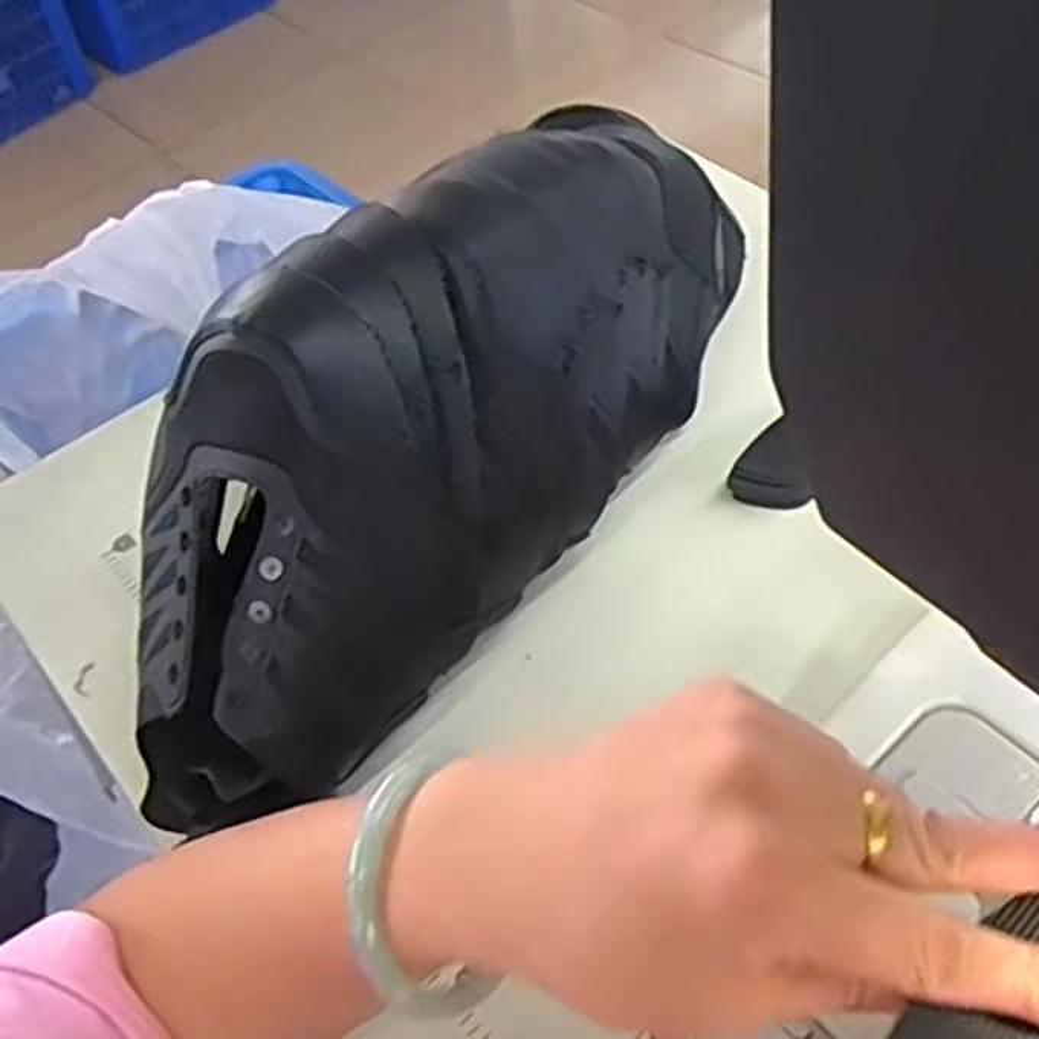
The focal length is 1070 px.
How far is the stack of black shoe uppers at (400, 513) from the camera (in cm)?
47.2
